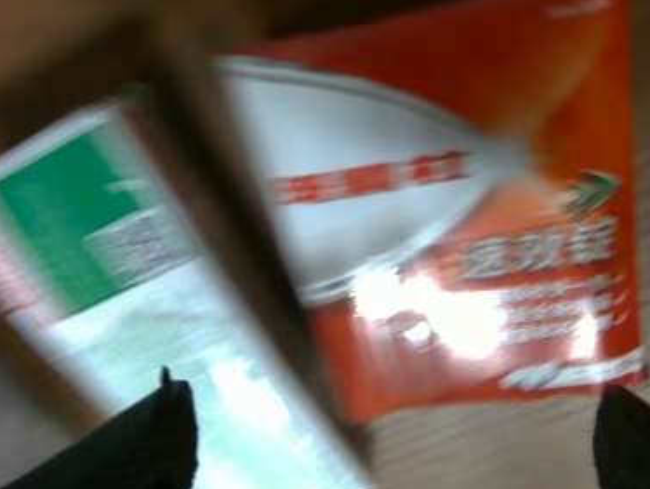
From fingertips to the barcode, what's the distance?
Looks like 2.6 inches.

